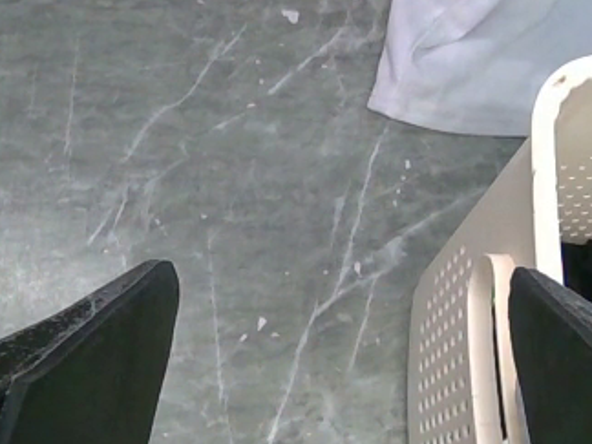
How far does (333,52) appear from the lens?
49.1 centimetres

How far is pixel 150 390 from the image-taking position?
137 millimetres

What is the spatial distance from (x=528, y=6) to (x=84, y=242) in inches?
13.74

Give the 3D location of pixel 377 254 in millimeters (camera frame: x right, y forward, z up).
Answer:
(50, 436, -20)

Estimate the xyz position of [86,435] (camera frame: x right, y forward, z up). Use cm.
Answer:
(-3.0, 10.6, -3.0)

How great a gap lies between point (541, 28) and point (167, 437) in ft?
1.265

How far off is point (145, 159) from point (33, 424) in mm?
356

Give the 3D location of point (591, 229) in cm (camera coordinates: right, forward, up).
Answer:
(17.1, 40.4, -0.4)

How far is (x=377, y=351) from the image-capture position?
41.1 cm

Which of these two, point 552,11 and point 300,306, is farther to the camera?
point 552,11

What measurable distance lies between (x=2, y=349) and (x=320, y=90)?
1.297ft

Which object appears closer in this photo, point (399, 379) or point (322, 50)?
point (399, 379)

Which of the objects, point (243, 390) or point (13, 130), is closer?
point (243, 390)

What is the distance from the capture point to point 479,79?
1.606 feet

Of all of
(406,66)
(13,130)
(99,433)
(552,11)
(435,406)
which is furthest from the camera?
(552,11)

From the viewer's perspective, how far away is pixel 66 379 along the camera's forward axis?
9.7 centimetres

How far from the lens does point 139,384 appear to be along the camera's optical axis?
0.426ft

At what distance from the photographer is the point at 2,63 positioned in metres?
0.443

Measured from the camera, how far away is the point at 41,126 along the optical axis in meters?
0.430

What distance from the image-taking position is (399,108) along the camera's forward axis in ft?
1.540

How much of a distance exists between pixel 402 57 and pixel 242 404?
0.783ft

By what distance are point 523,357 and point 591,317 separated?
0.029m

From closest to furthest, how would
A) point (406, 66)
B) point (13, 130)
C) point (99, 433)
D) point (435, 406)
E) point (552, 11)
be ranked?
point (99, 433)
point (435, 406)
point (13, 130)
point (406, 66)
point (552, 11)
